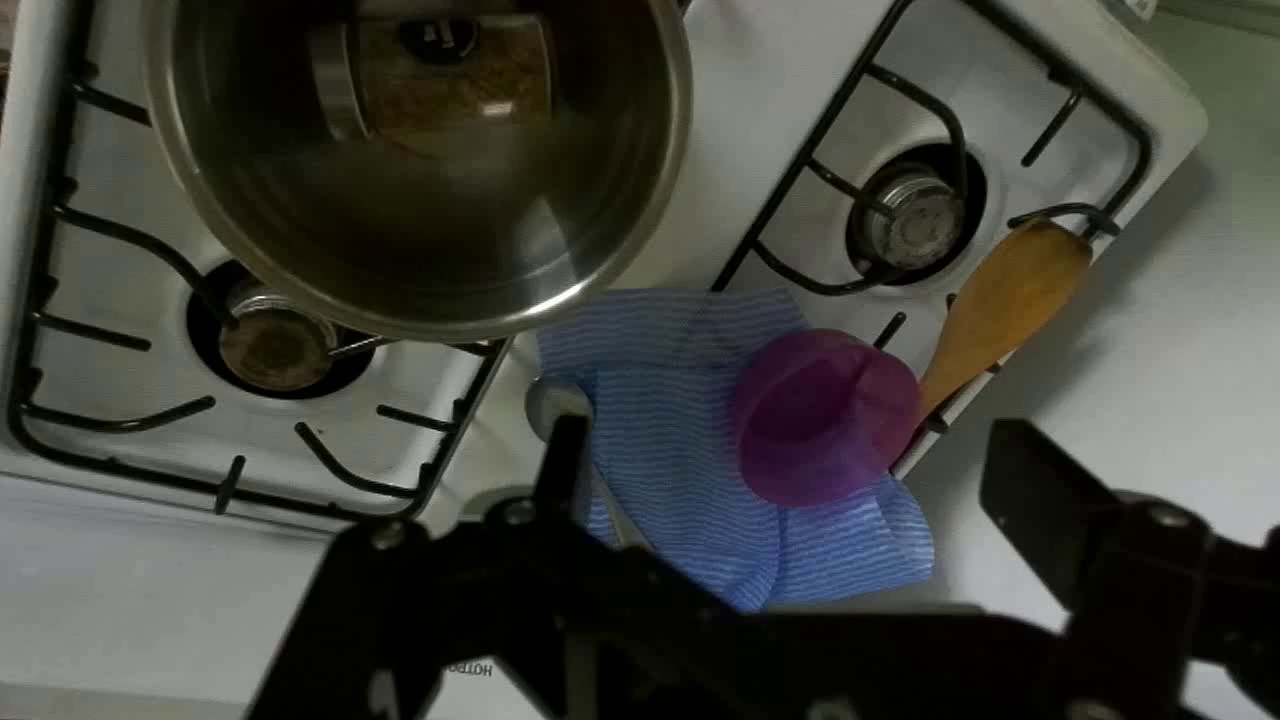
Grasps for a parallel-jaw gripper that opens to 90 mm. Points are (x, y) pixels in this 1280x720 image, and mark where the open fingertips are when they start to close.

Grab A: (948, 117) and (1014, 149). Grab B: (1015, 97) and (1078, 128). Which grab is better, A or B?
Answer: B

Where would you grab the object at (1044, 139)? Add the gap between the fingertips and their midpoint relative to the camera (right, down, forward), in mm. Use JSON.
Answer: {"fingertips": [[1027, 102], [1064, 130]], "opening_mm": 39, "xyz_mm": [244, -150, 448]}

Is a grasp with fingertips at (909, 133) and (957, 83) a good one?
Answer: Yes

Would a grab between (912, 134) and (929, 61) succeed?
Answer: Yes

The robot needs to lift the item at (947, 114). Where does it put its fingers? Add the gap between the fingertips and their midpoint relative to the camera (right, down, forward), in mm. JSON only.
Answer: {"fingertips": [[912, 128], [950, 86]], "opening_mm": 29, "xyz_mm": [162, -145, 417]}

